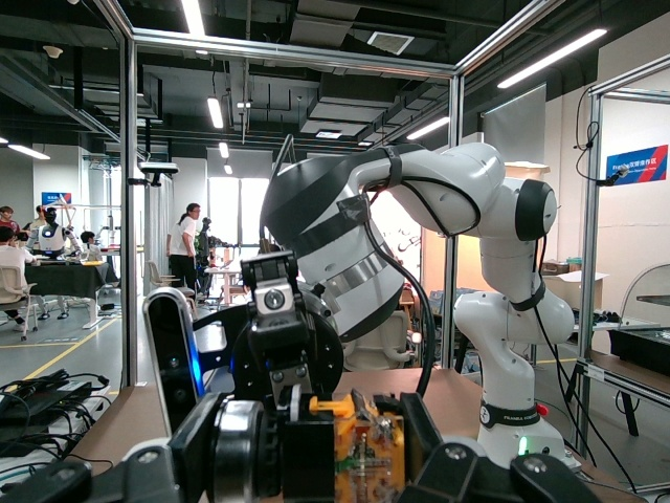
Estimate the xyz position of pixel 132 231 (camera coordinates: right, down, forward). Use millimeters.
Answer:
(-700, -85, 1373)

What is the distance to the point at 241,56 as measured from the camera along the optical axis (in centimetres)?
152.3

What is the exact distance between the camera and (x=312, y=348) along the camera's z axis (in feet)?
0.896

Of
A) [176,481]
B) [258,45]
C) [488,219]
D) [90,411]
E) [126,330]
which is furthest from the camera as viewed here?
[258,45]

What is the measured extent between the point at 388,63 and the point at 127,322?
137.1 cm

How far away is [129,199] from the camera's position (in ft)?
4.474

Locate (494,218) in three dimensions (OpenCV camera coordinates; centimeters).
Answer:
(25.3, -6.1, 65.6)

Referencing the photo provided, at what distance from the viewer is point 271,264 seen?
0.850 ft

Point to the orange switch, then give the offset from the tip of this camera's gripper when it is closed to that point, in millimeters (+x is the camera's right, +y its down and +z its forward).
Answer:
[361, 453], offset (18, 1, -34)

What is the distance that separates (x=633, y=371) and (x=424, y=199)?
5.093ft

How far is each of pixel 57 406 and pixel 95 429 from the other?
0.140 metres

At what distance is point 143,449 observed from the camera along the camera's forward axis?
11.4 cm

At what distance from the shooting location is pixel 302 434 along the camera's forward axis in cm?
12.7

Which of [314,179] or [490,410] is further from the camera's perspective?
[490,410]

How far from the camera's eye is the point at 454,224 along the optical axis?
620 mm

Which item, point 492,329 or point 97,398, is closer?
point 492,329

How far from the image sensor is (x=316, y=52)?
1.557 m

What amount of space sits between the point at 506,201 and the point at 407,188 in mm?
173
